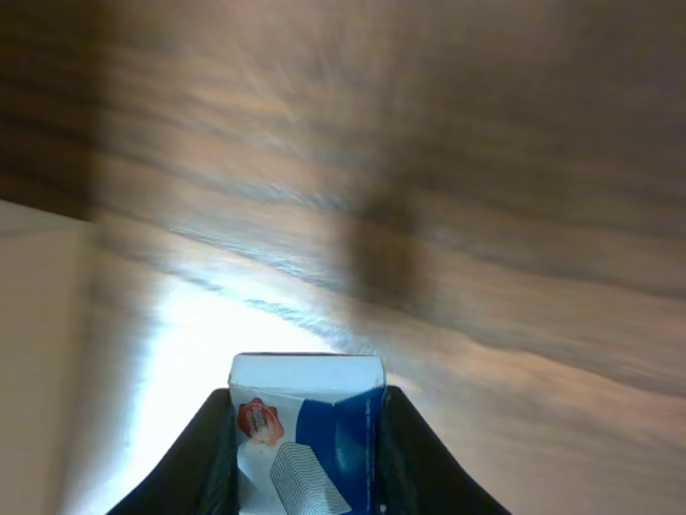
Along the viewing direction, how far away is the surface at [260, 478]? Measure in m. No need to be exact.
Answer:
0.08
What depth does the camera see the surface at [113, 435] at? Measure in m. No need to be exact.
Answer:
0.17
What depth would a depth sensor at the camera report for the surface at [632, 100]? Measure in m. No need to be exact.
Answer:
0.14
